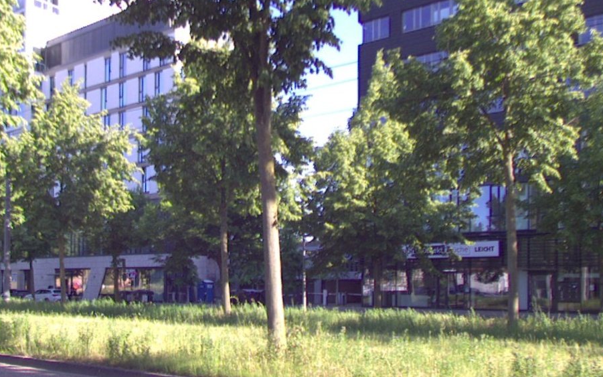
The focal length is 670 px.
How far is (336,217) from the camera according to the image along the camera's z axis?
3175 cm

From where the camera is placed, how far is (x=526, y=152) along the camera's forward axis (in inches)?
873

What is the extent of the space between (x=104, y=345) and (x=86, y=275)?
58660mm

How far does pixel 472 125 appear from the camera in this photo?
22700mm

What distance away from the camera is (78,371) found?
10151 millimetres

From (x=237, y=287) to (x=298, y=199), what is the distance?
4295 centimetres

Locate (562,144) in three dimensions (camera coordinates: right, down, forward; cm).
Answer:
(772, -119, 2168)

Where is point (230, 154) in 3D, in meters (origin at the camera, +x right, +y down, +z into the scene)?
(-2.56, -1.18, 23.87)

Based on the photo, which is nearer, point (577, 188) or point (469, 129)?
point (469, 129)

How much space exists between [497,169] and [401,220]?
11.0 m

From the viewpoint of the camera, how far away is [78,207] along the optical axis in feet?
95.2

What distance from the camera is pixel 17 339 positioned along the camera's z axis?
41.0 feet

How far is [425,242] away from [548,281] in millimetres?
12792

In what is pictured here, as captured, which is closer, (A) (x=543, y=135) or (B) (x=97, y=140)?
(A) (x=543, y=135)

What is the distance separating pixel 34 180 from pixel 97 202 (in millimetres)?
3659

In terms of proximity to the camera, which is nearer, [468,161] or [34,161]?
[468,161]

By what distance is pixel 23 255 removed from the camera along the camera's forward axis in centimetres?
4739

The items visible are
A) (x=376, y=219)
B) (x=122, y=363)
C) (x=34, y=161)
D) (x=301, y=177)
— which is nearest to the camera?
(x=122, y=363)

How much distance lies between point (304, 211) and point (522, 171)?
504 inches

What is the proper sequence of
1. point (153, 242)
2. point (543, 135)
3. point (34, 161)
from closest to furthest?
point (543, 135)
point (34, 161)
point (153, 242)

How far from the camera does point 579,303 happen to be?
41.8m

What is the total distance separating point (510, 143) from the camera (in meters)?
19.9

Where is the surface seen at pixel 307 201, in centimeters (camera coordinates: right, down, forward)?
(23, 63, 3255)
